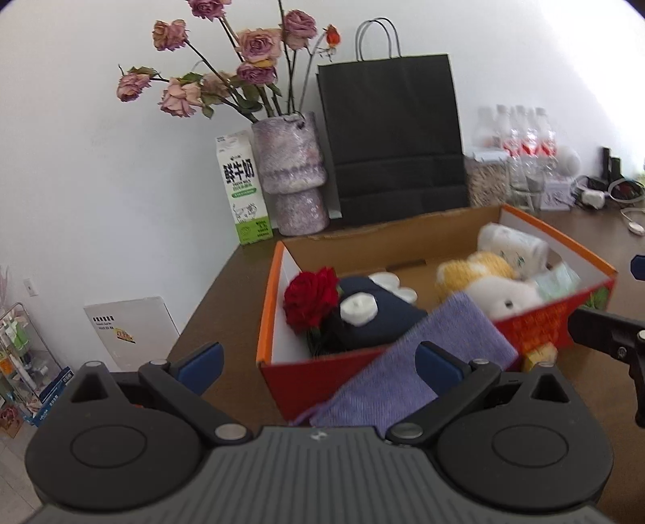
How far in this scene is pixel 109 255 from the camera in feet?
2.570

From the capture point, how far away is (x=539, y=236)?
0.301 m

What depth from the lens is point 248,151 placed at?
55.6 cm

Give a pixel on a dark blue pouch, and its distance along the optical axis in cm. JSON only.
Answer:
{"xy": [383, 319], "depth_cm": 22.4}

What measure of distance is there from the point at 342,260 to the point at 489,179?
380 millimetres

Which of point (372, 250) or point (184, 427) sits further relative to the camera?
point (372, 250)

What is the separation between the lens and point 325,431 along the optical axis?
0.195 ft

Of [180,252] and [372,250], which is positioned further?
[180,252]

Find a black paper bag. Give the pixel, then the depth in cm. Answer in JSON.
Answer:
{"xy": [395, 137], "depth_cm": 51.2}

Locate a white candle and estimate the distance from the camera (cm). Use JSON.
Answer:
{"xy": [358, 308], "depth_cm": 22.7}

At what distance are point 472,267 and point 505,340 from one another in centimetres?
10.2

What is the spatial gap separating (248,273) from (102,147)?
0.614 metres

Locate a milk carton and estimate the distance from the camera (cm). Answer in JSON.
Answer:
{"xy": [242, 190], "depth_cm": 58.3}

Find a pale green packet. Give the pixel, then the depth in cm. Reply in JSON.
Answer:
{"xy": [558, 280], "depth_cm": 21.9}

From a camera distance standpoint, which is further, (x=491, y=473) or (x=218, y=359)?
(x=218, y=359)

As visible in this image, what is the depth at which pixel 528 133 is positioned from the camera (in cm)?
52.7

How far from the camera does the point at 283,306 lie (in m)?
0.276

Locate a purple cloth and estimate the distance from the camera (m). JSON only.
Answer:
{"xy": [403, 371], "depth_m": 0.178}

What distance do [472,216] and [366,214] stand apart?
0.231 meters

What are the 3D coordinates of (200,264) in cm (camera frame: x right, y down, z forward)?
(-32.8, -1.4, 77.9)

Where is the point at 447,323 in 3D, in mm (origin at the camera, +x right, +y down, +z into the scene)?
(74, 31, 162)

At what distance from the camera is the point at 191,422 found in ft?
0.201

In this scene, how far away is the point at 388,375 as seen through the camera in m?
0.181
